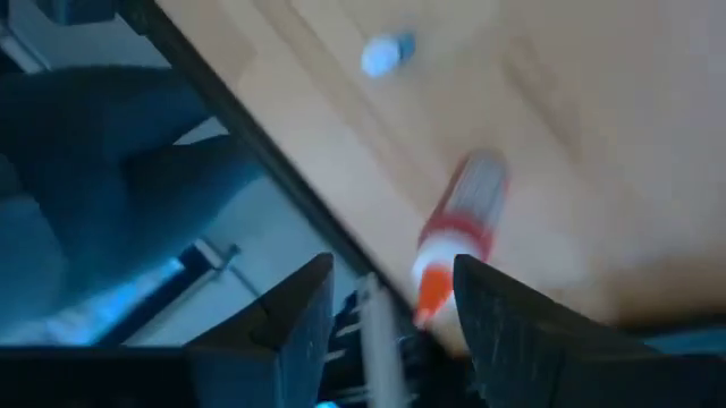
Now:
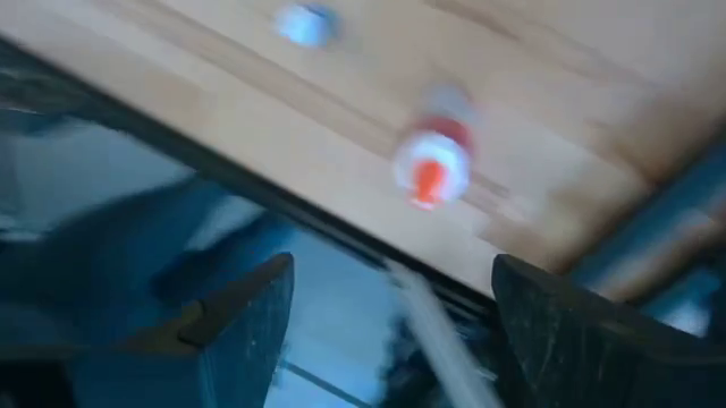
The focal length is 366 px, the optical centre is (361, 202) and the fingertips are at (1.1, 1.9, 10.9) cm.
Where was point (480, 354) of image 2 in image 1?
[409, 373]
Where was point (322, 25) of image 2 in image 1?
[396, 60]
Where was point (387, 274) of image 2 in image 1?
[359, 280]
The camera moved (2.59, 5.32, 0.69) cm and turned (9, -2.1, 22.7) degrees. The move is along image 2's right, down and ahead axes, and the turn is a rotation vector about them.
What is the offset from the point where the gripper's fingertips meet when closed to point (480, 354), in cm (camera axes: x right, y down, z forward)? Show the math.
In image 1: (409, 373)
Lens distortion: small
With the camera's turn undone = (409, 373) rotated by (-9, 2.1, -22.7) degrees = (508, 411)
Parallax in y = 411 - 354 = 57 px
Pixels from centre = 411 - 202 = 209 px
Depth = (focal length · move down - pixels from centre · move ahead) / parallax = (366 · 5.32 - 209 · 0.69) / 57 = (1947.12 - 144.21) / 57 = 1802.91 / 57 = 31.6 cm
Right of the camera = (x - centre x) · depth / focal length = (480 - 361) · 31.6 / 366 = 10.3 cm
Down from the camera = (y - centre y) · depth / focal length = (354 - 202) · 31.6 / 366 = 13.1 cm
From the fingertips = (right, down, depth) - fingertips = (10.3, 13.1, 31.6) - (1.1, 1.9, 10.9) = (9.2, 11.2, 20.7) cm
Between the fingers? no
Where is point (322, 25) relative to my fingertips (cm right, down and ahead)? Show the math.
In image 1: (396, 60)
Lens distortion: small
With the camera's turn undone = (396, 60) rotated by (-9, 2.1, -22.7) degrees = (363, 116)
Parallax in y = 116 - 25 = 91 px
Pixels from centre = 116 - 202 = -86 px
Depth = (focal length · move down - pixels from centre · move ahead) / parallax = (366 · 5.32 - (-86) · 0.69) / 91 = (1947.12 - (-59.34)) / 91 = 2006.46 / 91 = 22.0 cm
Right of the camera = (x - centre x) · depth / focal length = (322 - 361) · 22.0 / 366 = -2.3 cm
Down from the camera = (y - centre y) · depth / focal length = (25 - 202) · 22.0 / 366 = -10.6 cm
From the fingertips = (right, down, depth) - fingertips = (-2.3, -10.6, 22.0) - (1.1, 1.9, 10.9) = (-3.4, -12.5, 11.1) cm
Between the fingers? no
